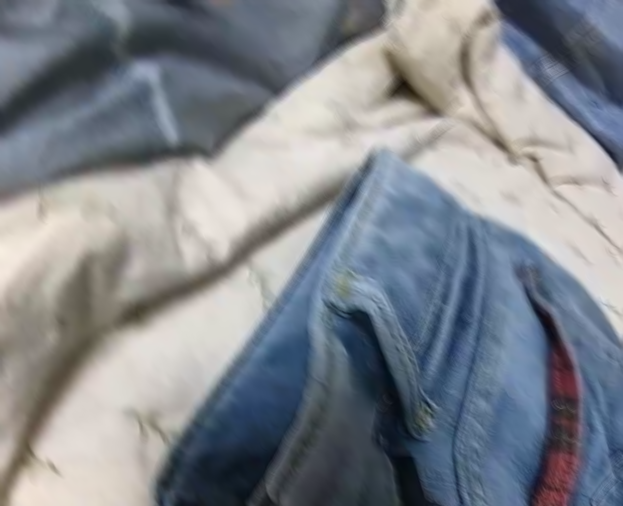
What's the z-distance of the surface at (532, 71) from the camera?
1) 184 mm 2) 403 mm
2)
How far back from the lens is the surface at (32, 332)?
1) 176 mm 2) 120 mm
2)
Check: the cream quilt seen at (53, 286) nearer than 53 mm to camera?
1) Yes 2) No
2)
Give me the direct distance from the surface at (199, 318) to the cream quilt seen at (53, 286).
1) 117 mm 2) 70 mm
2)
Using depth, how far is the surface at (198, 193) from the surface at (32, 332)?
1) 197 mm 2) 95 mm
2)
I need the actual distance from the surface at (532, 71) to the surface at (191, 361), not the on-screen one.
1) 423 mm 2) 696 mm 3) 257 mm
1)
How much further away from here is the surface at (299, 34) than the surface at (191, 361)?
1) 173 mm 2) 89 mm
2)
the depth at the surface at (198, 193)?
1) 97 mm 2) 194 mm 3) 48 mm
2)
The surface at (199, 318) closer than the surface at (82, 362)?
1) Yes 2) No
2)
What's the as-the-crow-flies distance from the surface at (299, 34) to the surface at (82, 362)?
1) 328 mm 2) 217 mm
2)
